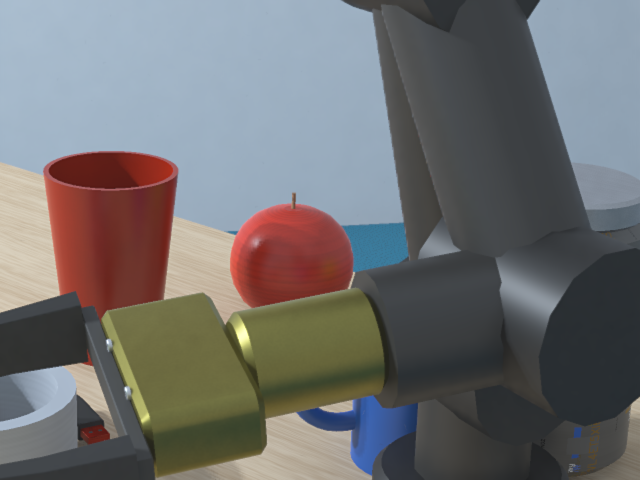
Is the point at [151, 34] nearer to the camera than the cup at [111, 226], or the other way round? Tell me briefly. The cup at [111, 226], by the look of it.
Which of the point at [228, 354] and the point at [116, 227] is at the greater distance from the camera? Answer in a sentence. That's the point at [116, 227].
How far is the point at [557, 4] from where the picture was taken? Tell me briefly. About 146.8 inches.
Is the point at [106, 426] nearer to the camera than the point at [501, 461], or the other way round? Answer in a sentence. It's the point at [501, 461].
